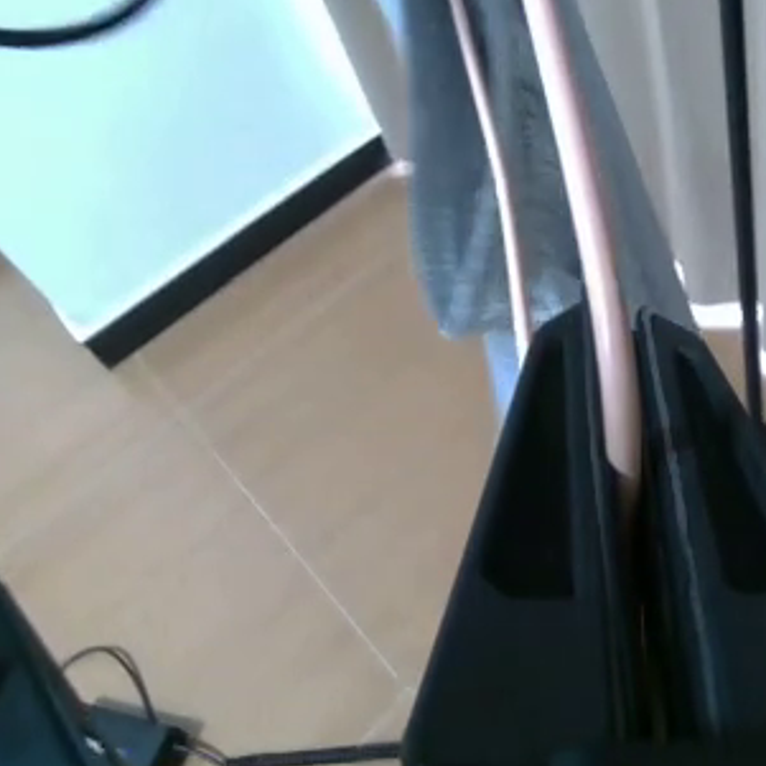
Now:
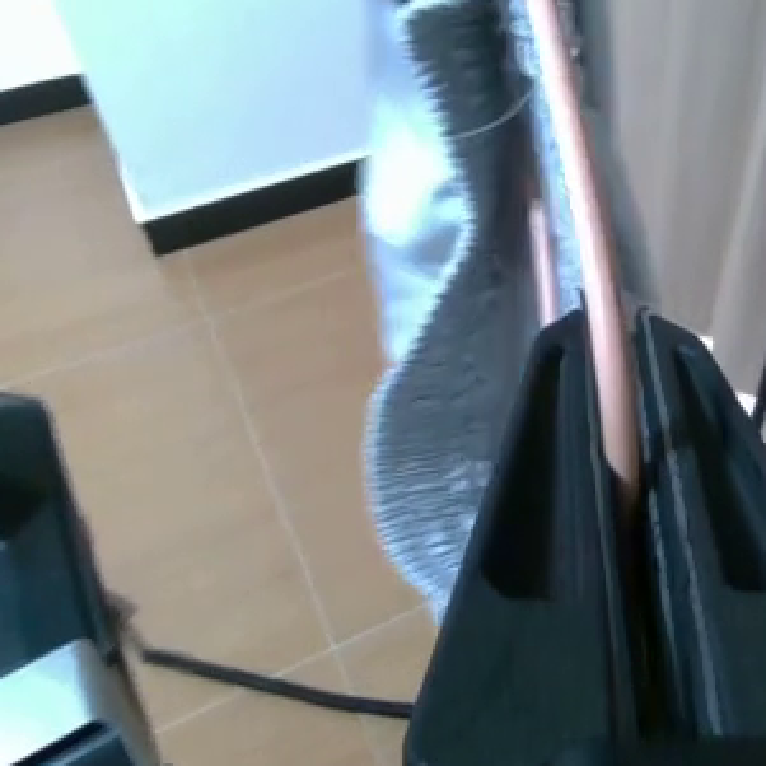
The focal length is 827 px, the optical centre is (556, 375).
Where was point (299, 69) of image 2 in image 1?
[181, 136]
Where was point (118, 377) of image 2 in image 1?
[111, 501]
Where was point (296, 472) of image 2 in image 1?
[316, 532]
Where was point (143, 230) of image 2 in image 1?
[88, 348]
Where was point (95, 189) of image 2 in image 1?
[27, 325]
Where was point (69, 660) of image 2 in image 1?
out of view
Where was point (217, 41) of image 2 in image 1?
[89, 136]
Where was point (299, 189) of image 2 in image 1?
[225, 254]
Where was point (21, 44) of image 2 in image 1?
out of view
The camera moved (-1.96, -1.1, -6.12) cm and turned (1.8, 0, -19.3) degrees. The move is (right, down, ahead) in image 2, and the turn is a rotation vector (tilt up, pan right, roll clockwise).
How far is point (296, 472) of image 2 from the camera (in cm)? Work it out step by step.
Match in image 1: (316, 532)
Lens distortion: small
Corrected for the turn = (316, 532) rotated by (-1.8, 0, 19.3) degrees = (272, 470)
Parallax in x = 272 − 296 = -24 px
Pixels from centre = 272 − 556 = -284 px
Depth = (focal length × move right − pixels from centre × move ahead) ÷ parallax = (827 × (-1.96) − (-284) × (-6.12)) ÷ (-24) = (-1620.92 − 1738.08) ÷ (-24) = -3359 ÷ (-24) = 140.0 cm
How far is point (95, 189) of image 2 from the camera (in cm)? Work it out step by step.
Match in image 1: (27, 325)
Lens distortion: too large to triangulate
Depth by eye ≈ 199.9 cm
